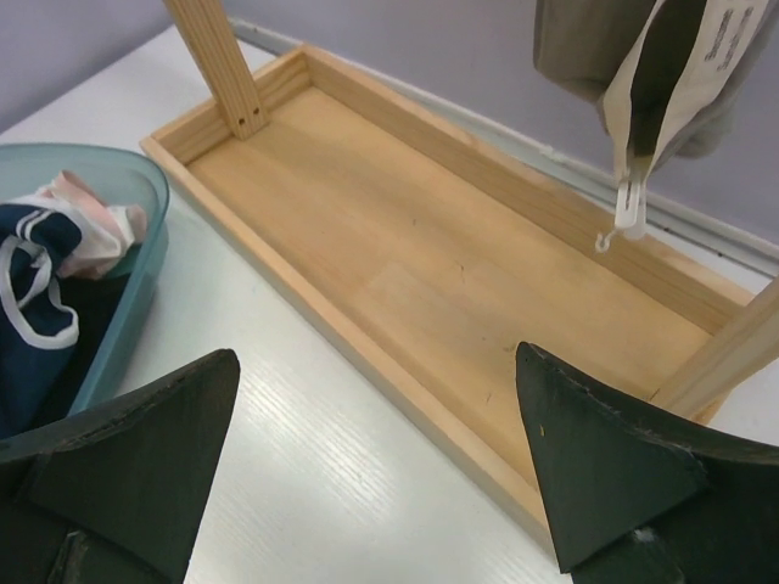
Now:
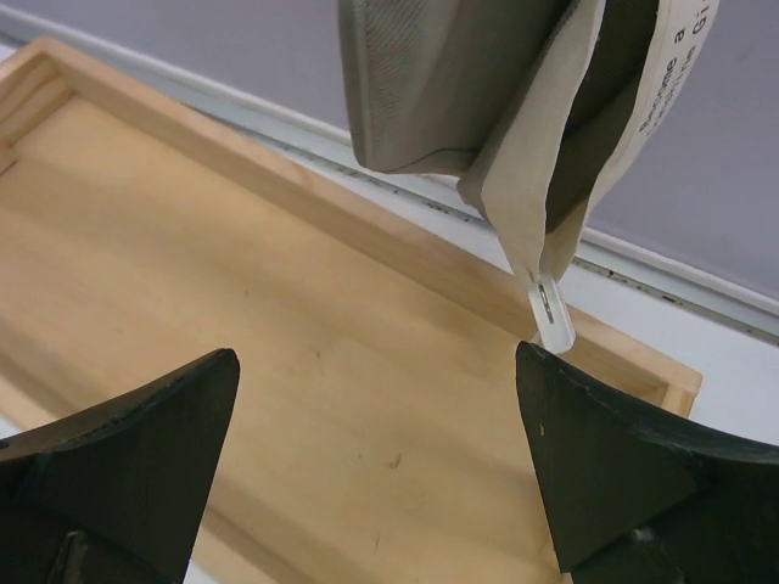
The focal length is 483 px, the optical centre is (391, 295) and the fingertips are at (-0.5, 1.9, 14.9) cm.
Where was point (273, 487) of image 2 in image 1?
[415, 347]
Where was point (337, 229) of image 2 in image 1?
[490, 184]
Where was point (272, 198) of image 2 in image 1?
[442, 161]
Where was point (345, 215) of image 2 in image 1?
[499, 169]
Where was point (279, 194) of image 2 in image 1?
[449, 155]
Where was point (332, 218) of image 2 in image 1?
[488, 174]
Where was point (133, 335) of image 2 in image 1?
[331, 236]
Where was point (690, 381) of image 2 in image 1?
out of view
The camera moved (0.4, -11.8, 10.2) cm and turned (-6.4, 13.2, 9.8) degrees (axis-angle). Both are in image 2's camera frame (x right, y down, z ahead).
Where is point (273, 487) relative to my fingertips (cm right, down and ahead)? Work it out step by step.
Match in image 1: (415, 347)
Lens distortion: small
Without the rotation = (415, 347) rotated by (6.4, -13.2, -9.8) degrees = (307, 298)
Shift in y = 298 − 487 = -189 px
Pixels from centre = 298 − 295 = 3 px
Depth = (focal length × move down − pixels from centre × move ahead) / shift = (483 × (-11.8) − 3 × 10.2) / (-189) = (-5699.4 − 30.6) / (-189) = -5730 / (-189) = 30.3 cm
Right of the camera ≈ -7.5 cm
Down from the camera ≈ 12.2 cm
From the fingertips = (right, down, depth) − fingertips = (-7.5, 12.2, 30.3) − (-0.5, 1.9, 14.9) = (-7.0, 10.3, 15.4) cm
Between the fingers? no
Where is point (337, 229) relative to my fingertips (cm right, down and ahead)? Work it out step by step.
Match in image 1: (490, 184)
Lens distortion: small
Without the rotation = (490, 184) rotated by (6.4, -13.2, -9.8) degrees = (354, 122)
Shift in y = 122 − 229 = -107 px
Pixels from centre = 122 − 295 = -173 px
Depth = (focal length × move down − pixels from centre × move ahead) / shift = (483 × (-11.8) − (-173) × 10.2) / (-107) = (-5699.4 − (-1764.6)) / (-107) = -3934.8 / (-107) = 36.8 cm
Right of the camera = (x − centre x) × depth / focal length = (337 − 391) × 36.8 / 483 = -4.1 cm
Down from the camera = (y − centre y) × depth / focal length = (229 − 295) × 36.8 / 483 = -5.0 cm
From the fingertips = (right, down, depth) − fingertips = (-4.1, -5.0, 36.8) − (-0.5, 1.9, 14.9) = (-3.6, -6.9, 21.9) cm
Between the fingers? no
